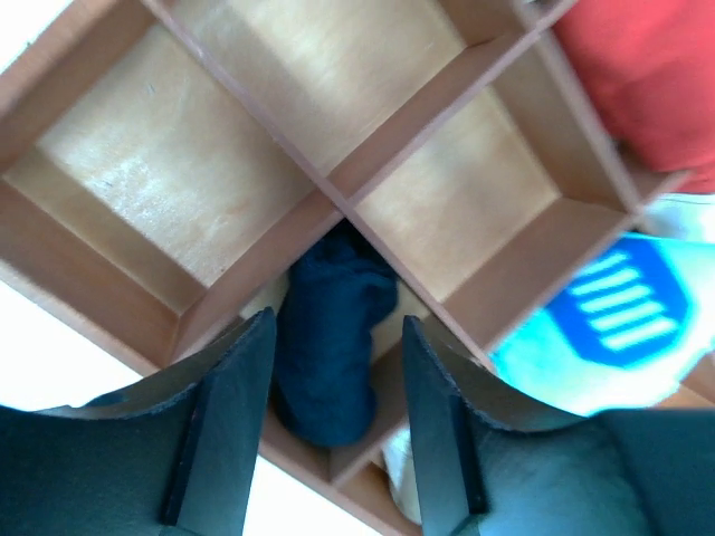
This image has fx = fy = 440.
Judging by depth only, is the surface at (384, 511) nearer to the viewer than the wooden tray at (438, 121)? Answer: nope
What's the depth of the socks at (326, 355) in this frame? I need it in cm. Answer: 16.5 centimeters
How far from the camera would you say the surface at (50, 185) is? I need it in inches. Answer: 6.3 inches
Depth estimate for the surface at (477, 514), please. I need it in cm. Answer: 6.6 centimeters
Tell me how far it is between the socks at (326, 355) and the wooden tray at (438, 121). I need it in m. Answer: 0.092 meters
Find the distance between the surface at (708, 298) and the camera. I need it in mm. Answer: 158 millimeters
